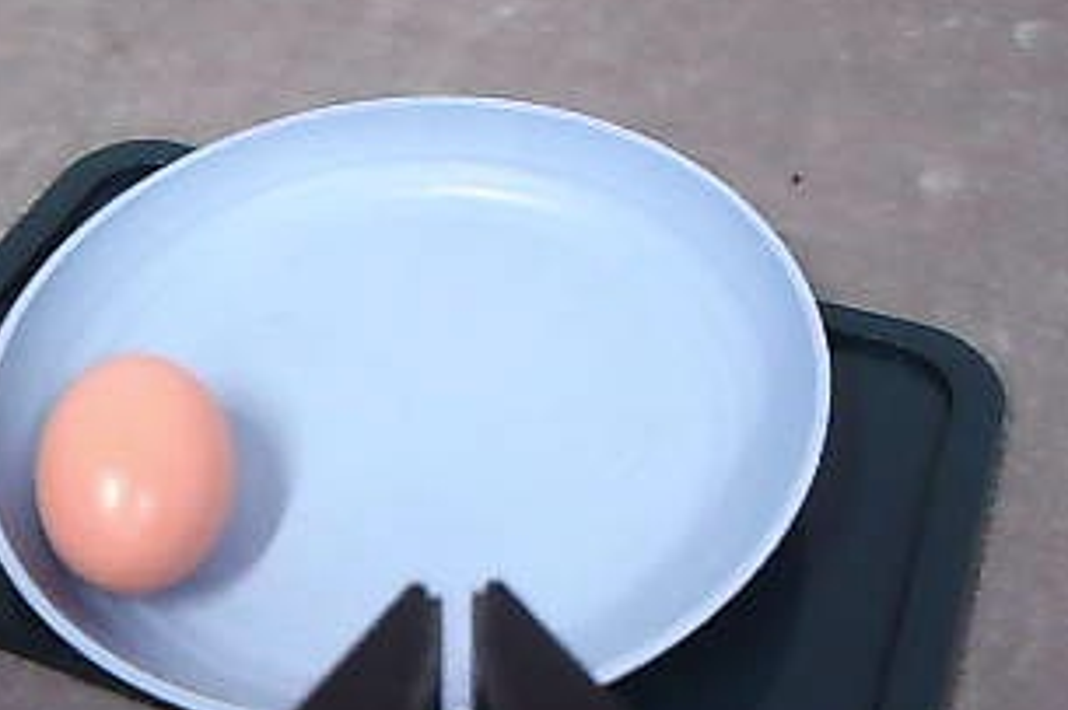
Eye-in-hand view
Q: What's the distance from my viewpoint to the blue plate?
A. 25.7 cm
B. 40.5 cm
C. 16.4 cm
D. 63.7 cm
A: B. 40.5 cm
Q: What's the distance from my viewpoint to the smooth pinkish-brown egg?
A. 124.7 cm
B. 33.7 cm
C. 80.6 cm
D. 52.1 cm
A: B. 33.7 cm
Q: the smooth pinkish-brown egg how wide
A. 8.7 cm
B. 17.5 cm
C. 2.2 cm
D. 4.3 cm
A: D. 4.3 cm
